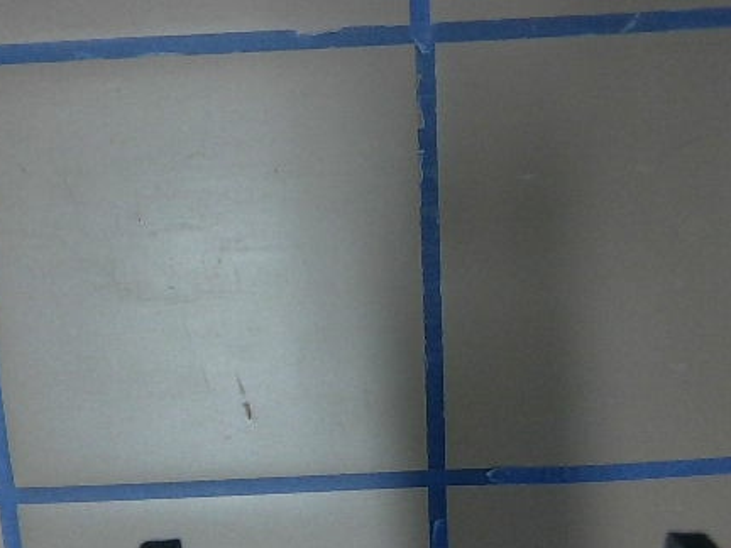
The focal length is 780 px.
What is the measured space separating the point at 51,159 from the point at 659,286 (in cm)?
32.6

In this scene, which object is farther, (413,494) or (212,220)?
(413,494)

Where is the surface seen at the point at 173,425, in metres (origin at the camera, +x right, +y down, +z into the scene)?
(-0.106, 0.084, 0.433)

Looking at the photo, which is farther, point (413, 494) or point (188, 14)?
point (413, 494)

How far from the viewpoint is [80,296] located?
0.418 m

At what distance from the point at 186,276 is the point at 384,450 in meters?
0.145

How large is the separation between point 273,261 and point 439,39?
0.142 metres

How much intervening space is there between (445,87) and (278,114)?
0.284 ft

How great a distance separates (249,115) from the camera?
40.1cm

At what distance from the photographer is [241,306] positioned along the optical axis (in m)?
0.420

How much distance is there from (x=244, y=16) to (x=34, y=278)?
17.7cm

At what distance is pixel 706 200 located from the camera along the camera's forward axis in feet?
1.347

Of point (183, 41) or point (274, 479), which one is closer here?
point (183, 41)

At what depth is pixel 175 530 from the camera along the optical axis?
44.5cm

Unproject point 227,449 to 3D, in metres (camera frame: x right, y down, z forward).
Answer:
(-0.077, 0.097, 0.436)

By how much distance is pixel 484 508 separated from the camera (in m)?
0.443

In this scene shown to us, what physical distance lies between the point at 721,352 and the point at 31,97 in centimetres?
38.8

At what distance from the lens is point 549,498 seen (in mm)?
442

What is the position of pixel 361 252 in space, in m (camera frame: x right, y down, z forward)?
(-0.002, -0.011, 0.415)

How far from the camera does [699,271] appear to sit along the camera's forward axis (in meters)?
0.418

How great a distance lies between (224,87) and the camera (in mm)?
398
